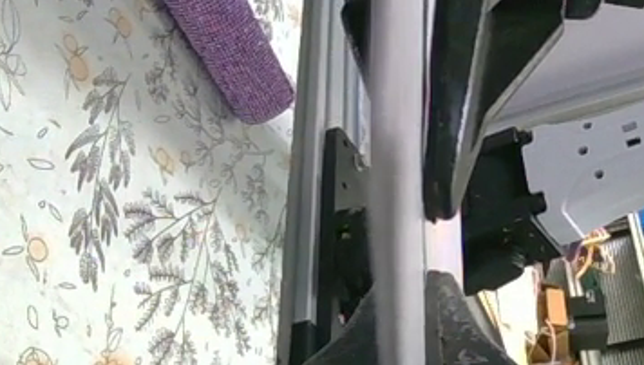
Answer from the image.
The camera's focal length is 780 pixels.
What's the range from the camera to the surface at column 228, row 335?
approx. 40cm
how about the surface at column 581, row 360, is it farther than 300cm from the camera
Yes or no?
yes
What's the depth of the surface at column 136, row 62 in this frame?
approx. 39cm
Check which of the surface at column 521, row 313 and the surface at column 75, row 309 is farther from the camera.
the surface at column 521, row 313
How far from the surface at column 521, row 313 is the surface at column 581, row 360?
approx. 323cm
